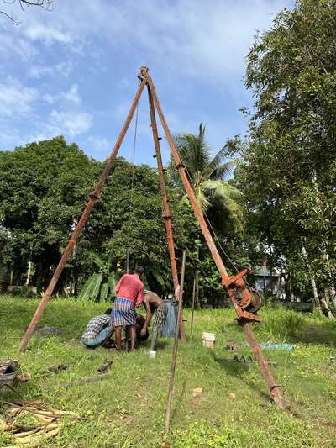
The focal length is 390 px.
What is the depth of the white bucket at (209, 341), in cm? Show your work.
Edges: (208, 332), (208, 348)
Physical span ~ 32.2 cm
Span in pixels = 348 - 332 = 16 px
Distance = focal length * physical span / span in pixels = 390 * 32.2 / 16 = 784.9 cm
